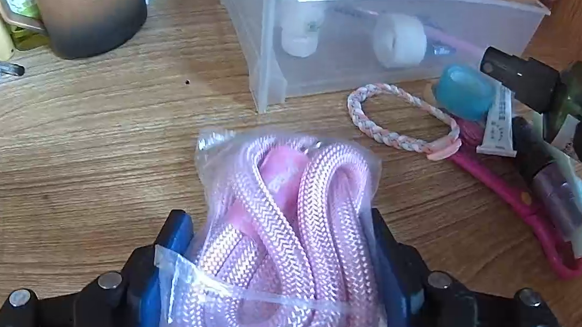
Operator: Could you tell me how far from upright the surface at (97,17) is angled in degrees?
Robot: 1
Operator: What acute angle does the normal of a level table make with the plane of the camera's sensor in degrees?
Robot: 55
